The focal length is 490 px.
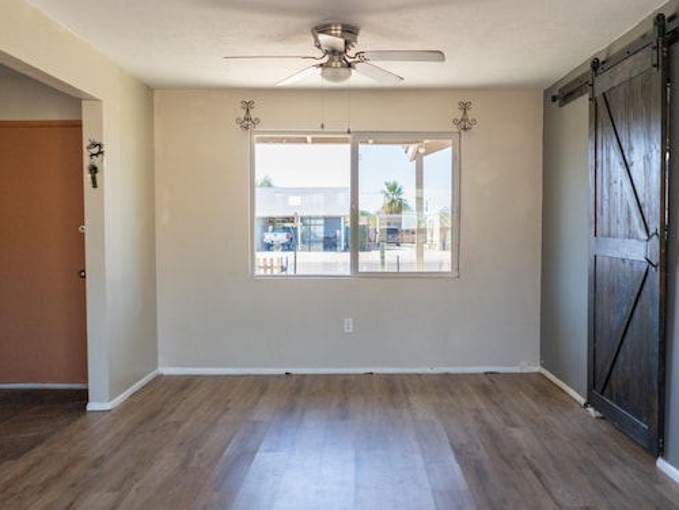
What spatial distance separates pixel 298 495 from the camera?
8.04 ft

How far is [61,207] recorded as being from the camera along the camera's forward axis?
4097 millimetres

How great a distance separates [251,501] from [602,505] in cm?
168

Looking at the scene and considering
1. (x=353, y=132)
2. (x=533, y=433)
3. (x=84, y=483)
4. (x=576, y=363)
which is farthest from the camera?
(x=353, y=132)

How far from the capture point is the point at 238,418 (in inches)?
138

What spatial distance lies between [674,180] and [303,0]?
221cm

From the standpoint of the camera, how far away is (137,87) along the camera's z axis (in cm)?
417

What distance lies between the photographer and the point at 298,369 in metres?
4.56

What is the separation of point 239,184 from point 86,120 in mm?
1340

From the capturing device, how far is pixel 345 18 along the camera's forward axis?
115 inches

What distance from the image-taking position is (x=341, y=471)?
2.69m

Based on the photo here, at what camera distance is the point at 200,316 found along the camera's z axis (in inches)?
181

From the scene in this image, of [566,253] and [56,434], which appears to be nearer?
[56,434]

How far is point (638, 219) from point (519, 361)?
204 centimetres

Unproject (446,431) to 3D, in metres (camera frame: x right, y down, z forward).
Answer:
(0.70, 1.16, 3.21)

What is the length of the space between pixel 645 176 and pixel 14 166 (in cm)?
460

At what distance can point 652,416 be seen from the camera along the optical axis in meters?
2.74

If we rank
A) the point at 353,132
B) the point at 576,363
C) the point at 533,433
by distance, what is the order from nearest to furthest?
the point at 533,433 < the point at 576,363 < the point at 353,132

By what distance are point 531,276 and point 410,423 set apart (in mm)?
1972

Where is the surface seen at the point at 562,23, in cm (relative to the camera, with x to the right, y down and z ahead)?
(135, -140, 296)

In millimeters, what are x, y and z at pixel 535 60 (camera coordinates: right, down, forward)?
(1447, -1430, 3613)

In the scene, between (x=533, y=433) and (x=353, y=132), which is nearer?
(x=533, y=433)

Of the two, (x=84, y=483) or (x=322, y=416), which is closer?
(x=84, y=483)
